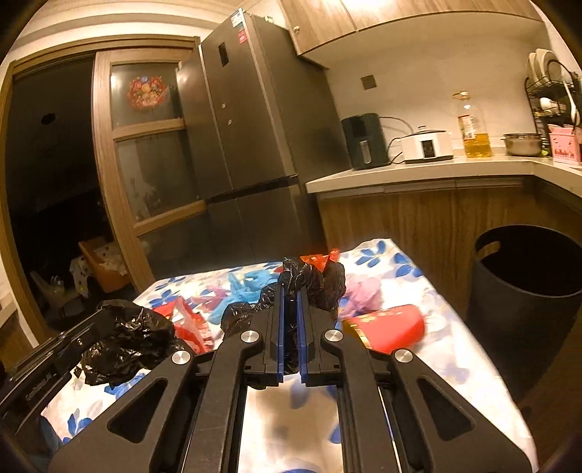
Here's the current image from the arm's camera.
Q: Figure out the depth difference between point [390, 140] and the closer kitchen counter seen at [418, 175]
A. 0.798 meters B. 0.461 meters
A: B
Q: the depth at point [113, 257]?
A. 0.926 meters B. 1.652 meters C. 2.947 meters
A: B
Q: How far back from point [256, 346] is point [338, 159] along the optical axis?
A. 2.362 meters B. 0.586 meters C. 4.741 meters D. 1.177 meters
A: D
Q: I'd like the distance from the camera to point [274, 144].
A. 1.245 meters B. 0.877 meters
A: B
